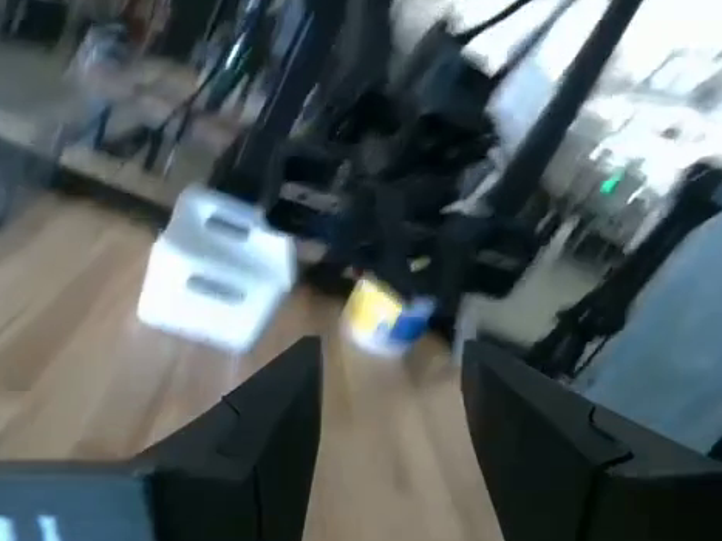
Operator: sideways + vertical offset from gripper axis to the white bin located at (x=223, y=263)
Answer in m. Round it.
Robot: Shift 0.14 m to the left and 0.10 m down.
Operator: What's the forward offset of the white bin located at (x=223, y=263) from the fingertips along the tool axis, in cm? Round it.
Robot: Close to 36 cm.
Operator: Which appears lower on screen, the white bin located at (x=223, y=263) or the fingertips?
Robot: The fingertips are lower in the picture.
